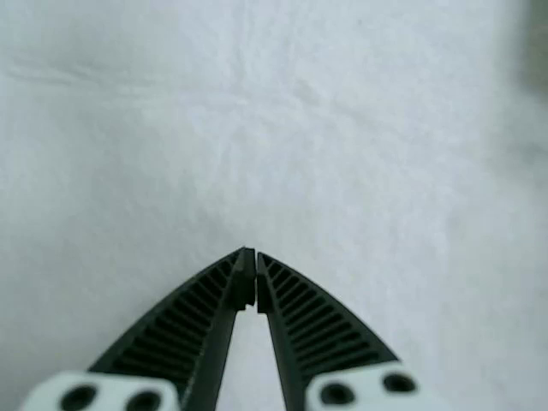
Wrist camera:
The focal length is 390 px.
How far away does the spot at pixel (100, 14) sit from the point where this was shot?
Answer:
6.9 in
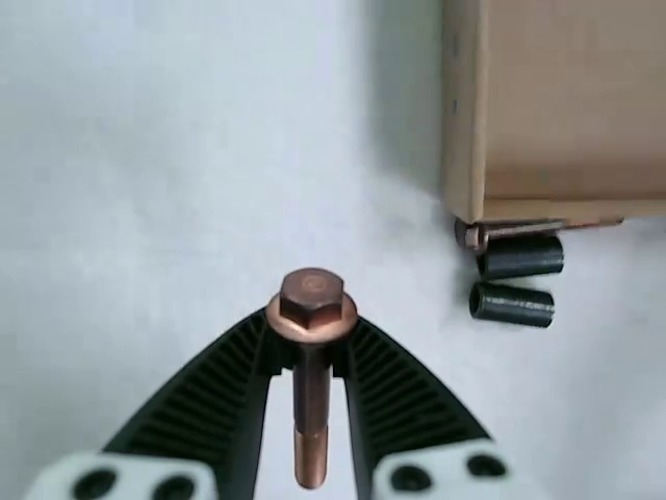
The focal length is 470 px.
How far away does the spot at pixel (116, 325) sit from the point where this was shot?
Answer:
9.3 in
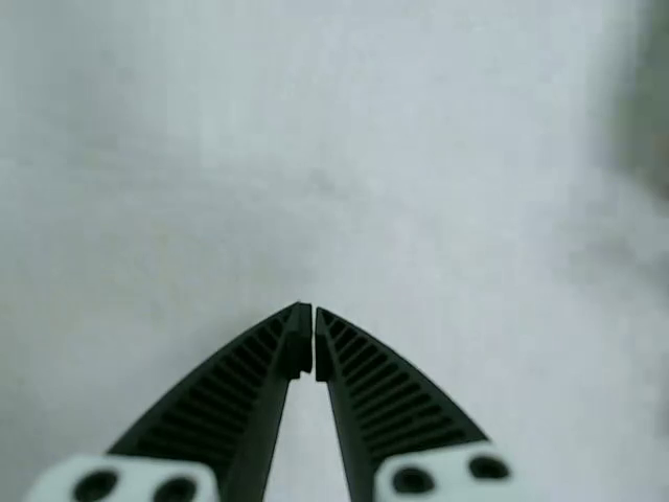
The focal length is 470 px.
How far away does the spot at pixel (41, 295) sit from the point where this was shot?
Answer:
6.1 in
